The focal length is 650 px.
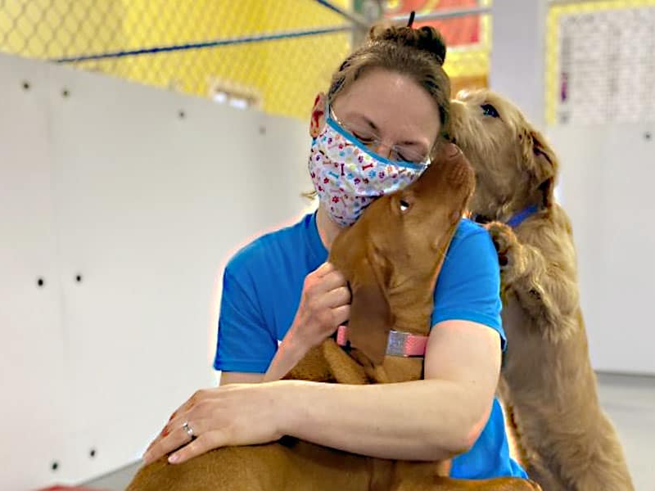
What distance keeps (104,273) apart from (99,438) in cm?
68

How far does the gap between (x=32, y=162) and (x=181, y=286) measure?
950mm

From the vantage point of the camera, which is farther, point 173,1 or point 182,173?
point 173,1

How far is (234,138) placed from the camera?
3560 mm

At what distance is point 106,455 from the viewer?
9.17ft

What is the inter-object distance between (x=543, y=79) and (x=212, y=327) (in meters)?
2.45

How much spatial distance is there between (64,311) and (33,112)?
2.53 ft

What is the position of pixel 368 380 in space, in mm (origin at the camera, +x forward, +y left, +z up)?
(1204, -77, -249)

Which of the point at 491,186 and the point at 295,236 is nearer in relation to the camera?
the point at 295,236

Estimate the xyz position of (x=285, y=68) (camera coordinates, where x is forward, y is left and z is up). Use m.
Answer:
(8.14, 0.52, 2.20)

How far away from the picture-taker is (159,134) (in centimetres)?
309

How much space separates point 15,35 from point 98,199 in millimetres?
2428

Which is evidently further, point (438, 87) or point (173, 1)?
point (173, 1)

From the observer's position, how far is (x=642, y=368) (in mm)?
4206

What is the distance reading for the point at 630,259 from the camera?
4.18 meters

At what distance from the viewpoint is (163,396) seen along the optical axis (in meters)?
3.12

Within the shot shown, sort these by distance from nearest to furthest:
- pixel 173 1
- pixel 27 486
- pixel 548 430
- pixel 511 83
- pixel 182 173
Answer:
pixel 548 430 < pixel 27 486 < pixel 182 173 < pixel 511 83 < pixel 173 1

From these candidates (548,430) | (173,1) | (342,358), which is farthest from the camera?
(173,1)

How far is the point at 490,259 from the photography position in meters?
1.31

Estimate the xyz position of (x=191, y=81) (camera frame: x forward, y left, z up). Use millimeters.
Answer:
(7070, 1455, 1757)

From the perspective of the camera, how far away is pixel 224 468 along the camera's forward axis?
1.01 metres

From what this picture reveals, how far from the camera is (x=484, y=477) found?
1.27m

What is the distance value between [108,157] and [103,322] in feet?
2.30
